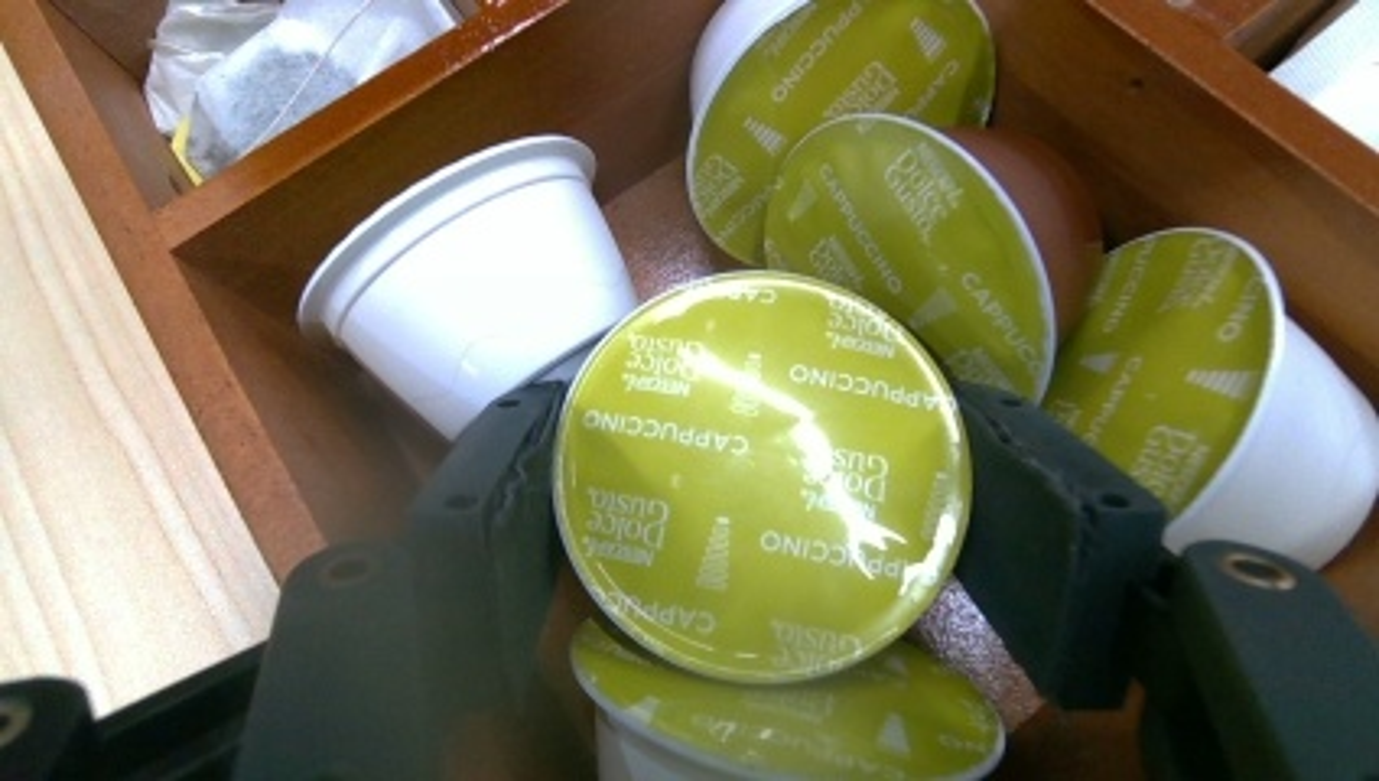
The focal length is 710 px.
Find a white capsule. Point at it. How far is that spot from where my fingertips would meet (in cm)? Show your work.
Where the fingertips would meet: pixel (744, 431), depth ≈ 11.2 cm
White capsule: pixel (463, 278), depth ≈ 9.5 cm
Ahead = object depth - fingertip depth = 9.5 - 11.2 = -1.7 cm
Right of the fingertips ≈ -3.9 cm
Down from the fingertips ≈ -2.2 cm
Total distance = sqrt(ahead^2 + right^2 + down^2) = sqrt((-1.7)^2 + (-3.9)^2 + (-2.2)^2) = 4.8 cm
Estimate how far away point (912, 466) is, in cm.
7.6
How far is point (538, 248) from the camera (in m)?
0.099
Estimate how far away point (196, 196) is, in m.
0.097
